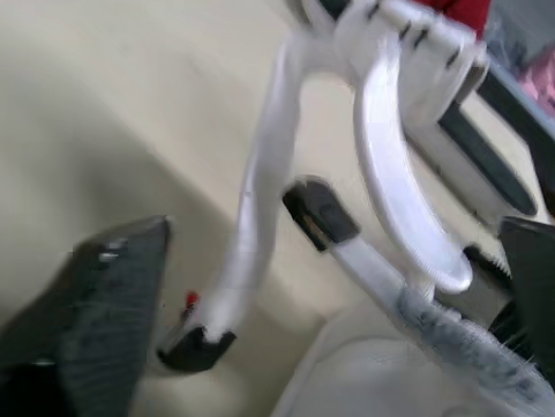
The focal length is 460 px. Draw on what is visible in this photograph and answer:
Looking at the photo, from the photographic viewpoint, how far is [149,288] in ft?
0.285

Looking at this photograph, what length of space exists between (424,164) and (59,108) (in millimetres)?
263

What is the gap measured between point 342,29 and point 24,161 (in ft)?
0.864

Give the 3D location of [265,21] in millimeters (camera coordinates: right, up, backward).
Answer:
(-8, 127, -305)

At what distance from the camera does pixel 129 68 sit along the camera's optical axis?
0.608ft

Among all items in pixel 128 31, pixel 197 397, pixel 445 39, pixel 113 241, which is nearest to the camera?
pixel 113 241

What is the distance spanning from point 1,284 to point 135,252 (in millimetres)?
50

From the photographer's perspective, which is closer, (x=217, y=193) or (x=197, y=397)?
(x=197, y=397)

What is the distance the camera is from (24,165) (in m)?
0.131

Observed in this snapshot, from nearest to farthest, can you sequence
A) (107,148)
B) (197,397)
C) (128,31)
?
(197,397) → (107,148) → (128,31)

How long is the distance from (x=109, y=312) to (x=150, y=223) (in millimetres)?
28

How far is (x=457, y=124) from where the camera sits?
35.4 centimetres

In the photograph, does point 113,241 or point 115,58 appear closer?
point 113,241

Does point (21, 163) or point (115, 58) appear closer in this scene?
point (21, 163)

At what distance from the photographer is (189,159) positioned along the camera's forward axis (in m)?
0.176

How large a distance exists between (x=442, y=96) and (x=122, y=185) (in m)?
0.256

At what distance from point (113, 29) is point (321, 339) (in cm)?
15.4

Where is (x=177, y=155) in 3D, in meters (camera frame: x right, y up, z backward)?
(-0.038, 0.020, -0.173)

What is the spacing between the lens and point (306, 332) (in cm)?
16.2

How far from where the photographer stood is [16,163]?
13.0 cm

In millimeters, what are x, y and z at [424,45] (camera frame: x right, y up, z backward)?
(106, 118, -320)

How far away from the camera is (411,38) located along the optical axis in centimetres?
32.1

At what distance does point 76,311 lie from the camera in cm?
6.2
